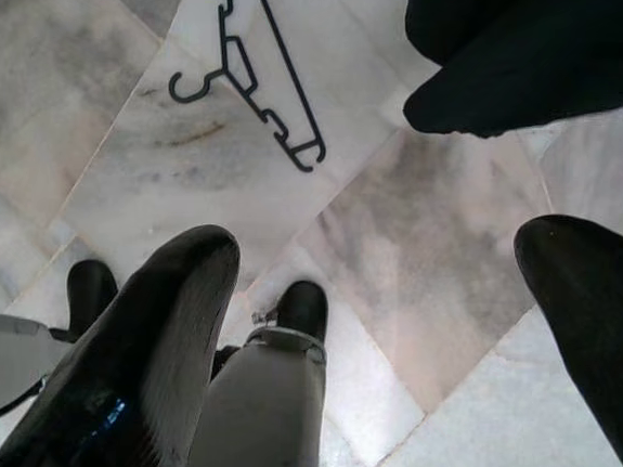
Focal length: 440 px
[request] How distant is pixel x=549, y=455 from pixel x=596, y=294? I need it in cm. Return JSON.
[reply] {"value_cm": 67.3}
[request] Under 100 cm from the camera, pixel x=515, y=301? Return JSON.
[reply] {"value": true}
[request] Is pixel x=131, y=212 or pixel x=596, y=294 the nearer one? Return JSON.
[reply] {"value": "pixel x=596, y=294"}
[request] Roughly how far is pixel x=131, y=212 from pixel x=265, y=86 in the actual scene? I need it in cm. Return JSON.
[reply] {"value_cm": 26.8}
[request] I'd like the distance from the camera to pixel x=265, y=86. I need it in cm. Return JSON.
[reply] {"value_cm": 62.5}
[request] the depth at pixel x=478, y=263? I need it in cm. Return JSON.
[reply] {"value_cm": 61.2}
